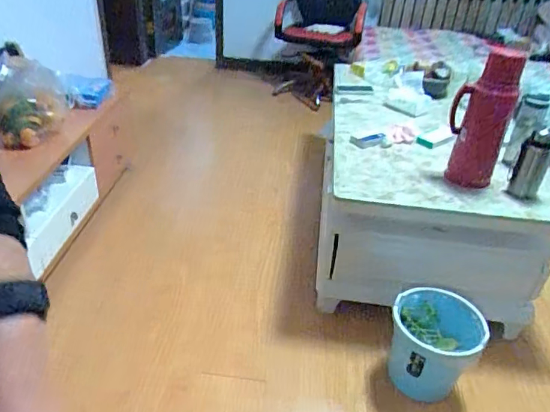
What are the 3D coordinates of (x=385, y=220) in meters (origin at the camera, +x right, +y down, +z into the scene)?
(0.324, 0.043, 1.408)

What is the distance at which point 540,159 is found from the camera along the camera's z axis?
1.362m

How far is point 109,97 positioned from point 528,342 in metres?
1.715

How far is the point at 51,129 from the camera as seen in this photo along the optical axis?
1670 millimetres

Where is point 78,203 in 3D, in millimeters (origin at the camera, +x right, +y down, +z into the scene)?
(-747, -8, 1747)

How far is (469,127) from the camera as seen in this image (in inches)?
53.81

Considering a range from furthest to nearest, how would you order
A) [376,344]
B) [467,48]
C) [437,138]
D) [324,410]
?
[467,48]
[437,138]
[376,344]
[324,410]

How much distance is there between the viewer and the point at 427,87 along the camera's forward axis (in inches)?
71.76

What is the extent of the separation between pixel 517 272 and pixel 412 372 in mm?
464

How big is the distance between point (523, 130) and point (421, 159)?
1.029ft

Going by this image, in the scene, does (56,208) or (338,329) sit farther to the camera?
(56,208)

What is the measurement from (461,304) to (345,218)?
1.284 ft

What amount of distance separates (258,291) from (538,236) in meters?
0.880

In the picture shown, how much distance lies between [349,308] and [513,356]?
1.733 feet

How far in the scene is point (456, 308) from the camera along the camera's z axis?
1.307m

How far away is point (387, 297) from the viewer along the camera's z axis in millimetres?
1537

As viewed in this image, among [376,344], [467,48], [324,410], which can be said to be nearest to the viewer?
[324,410]

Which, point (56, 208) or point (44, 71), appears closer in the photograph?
point (44, 71)

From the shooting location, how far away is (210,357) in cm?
141.4

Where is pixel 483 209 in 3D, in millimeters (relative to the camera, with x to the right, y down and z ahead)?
(579, 11, 1353)

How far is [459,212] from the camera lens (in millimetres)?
1364

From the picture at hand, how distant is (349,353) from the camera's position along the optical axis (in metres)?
1.440

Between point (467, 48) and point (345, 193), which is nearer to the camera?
point (345, 193)
